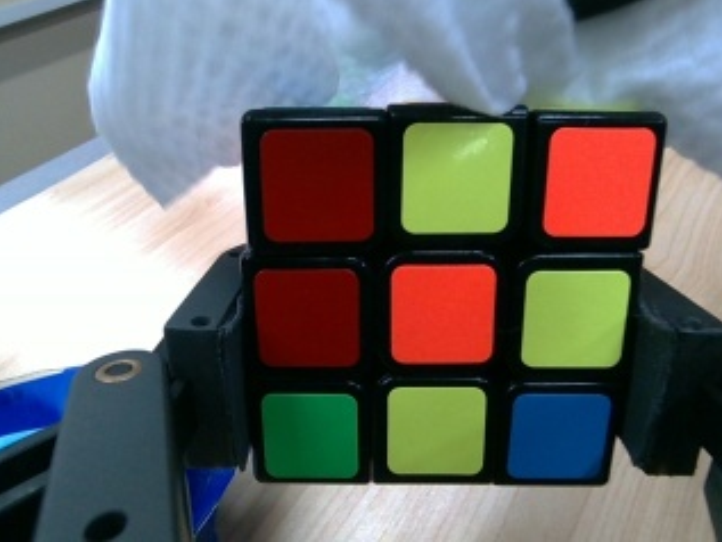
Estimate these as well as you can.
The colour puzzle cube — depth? roughly 7.3 centimetres
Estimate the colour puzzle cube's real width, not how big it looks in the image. roughly 6.0 centimetres
